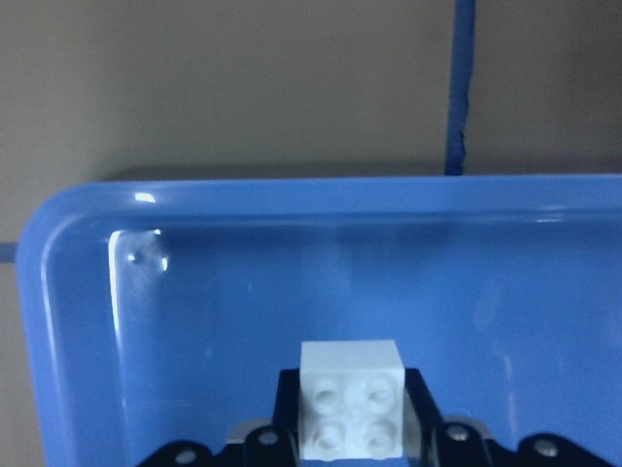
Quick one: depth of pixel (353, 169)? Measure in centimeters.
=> 19.9cm
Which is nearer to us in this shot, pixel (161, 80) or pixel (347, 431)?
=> Pixel (347, 431)
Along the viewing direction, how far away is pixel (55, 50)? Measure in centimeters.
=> 18.2cm
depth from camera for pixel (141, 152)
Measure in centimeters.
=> 19.3cm
